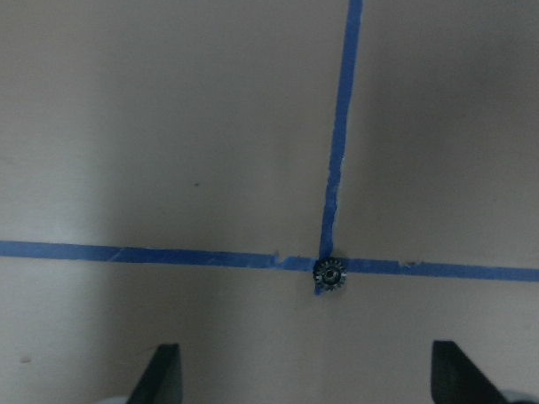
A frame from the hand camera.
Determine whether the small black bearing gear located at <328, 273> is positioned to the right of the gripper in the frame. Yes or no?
yes
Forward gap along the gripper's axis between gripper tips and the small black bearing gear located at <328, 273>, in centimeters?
About 12.5 cm.
